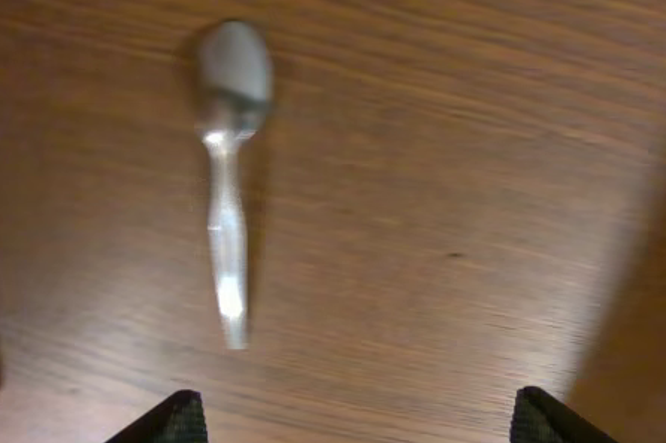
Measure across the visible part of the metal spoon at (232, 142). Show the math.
Real size ≈ 13.4 cm
Endpoints: (225, 339), (237, 21)
Size in the image = sqrt((237 - 225)^2 + (339 - 21)^2) = 318 px
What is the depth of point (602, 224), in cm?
18.7
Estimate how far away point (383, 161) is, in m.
0.184
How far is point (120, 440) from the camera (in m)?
0.071
